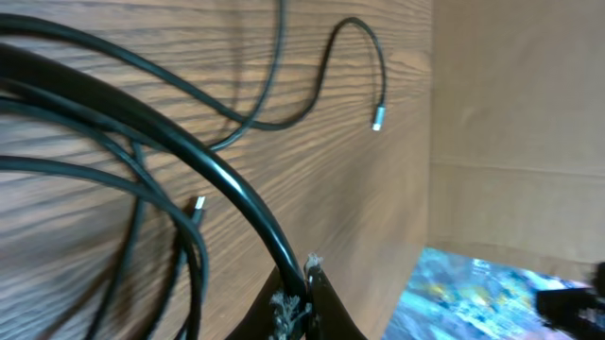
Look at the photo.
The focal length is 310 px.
distant one of the spot at pixel column 495, row 34, the spot at pixel column 70, row 217:
the spot at pixel column 495, row 34
depth to the spot at pixel column 371, row 117:
0.369m
estimated depth of the spot at pixel column 83, row 210:
0.123m
range to the spot at pixel column 100, row 190:
0.127m
